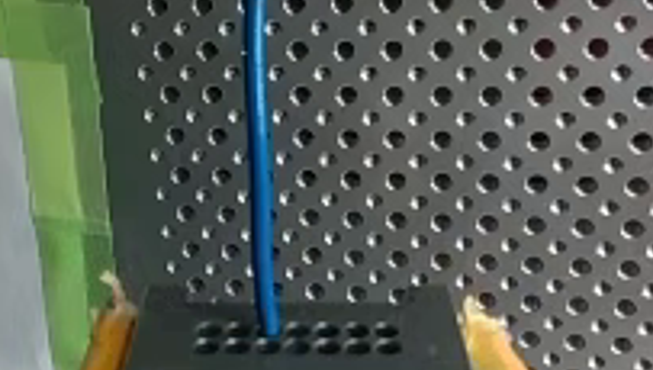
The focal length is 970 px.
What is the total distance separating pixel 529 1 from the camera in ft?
1.266

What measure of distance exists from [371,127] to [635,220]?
119 millimetres

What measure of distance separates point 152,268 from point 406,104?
154 millimetres

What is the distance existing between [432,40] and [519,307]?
133 millimetres

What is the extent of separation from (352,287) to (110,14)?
168 millimetres

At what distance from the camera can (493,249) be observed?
437 mm

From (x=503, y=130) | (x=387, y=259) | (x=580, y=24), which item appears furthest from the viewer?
(x=387, y=259)

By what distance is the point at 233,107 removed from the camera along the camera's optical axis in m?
0.427

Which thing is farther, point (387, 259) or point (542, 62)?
point (387, 259)

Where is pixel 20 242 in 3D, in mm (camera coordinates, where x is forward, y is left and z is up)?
(484, 155, -29)

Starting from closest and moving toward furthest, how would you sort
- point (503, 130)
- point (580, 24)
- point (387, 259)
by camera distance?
point (580, 24)
point (503, 130)
point (387, 259)

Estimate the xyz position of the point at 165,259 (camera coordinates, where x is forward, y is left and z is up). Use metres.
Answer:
(0.470, 0.079, -0.036)

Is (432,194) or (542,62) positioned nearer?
(542,62)

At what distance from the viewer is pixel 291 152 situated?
1.420 ft

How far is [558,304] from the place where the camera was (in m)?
0.444

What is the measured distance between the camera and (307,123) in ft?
1.394

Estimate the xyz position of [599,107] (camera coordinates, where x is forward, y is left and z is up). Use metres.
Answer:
(0.400, -0.111, 0.031)

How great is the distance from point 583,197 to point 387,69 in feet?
0.330

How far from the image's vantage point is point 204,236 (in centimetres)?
46.0

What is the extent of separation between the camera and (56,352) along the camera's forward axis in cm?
51.0

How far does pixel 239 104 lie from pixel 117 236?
98mm

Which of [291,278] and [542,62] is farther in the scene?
[291,278]

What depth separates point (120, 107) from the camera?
43.7 centimetres
